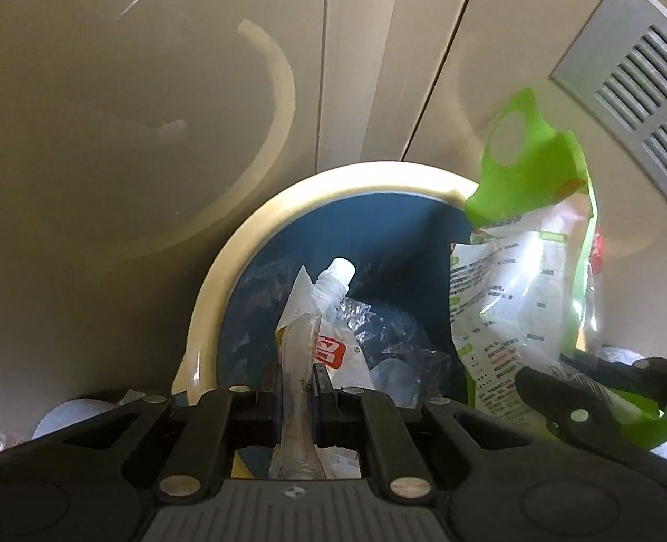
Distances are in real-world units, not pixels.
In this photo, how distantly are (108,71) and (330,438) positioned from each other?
153 millimetres

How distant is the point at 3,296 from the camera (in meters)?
0.142

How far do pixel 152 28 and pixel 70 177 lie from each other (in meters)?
0.073

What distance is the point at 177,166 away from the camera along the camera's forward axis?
0.677 feet

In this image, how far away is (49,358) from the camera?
0.682ft

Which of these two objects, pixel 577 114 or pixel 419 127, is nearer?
pixel 577 114

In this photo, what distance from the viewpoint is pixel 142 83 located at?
0.142m

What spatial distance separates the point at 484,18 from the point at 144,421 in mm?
231

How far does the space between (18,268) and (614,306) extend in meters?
0.389

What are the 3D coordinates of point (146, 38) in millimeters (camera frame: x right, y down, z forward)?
(-73, -95, 125)

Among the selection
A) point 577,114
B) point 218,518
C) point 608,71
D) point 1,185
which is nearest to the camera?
point 218,518

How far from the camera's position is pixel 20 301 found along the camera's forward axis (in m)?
0.155

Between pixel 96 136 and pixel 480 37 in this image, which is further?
pixel 480 37

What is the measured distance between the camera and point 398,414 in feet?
0.298

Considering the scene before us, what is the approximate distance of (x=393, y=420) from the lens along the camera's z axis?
8.6 cm

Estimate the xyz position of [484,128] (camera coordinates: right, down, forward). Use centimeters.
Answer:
(10.1, -9.5, 23.8)

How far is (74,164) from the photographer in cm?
13.9
